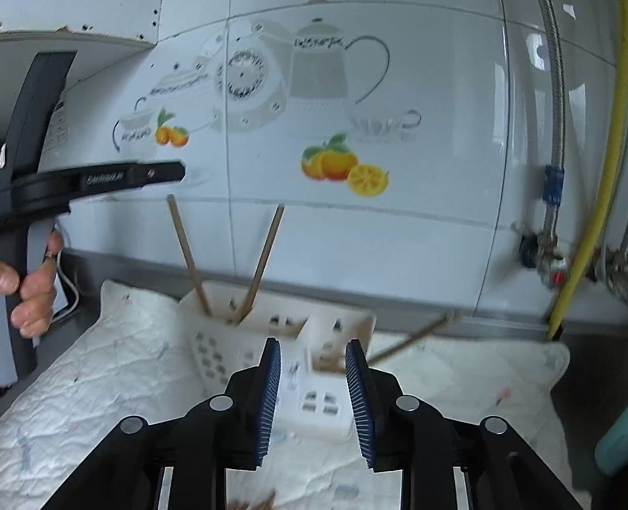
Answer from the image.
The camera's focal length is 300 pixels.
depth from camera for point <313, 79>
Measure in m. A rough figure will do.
~0.29 metres
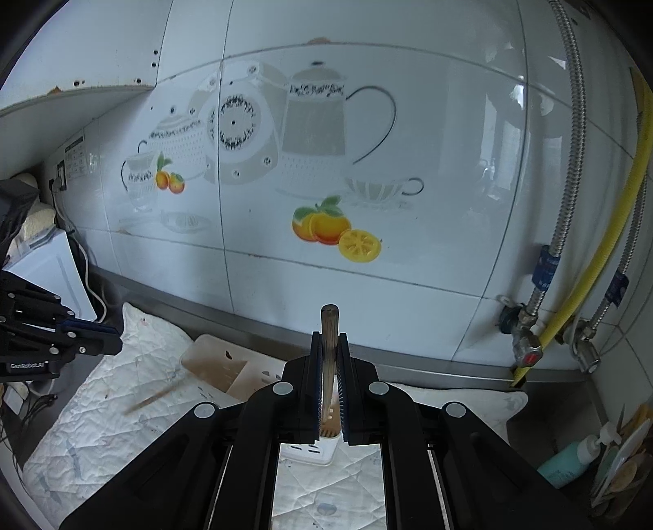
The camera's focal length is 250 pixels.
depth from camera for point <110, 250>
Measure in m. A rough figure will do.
~0.40 metres
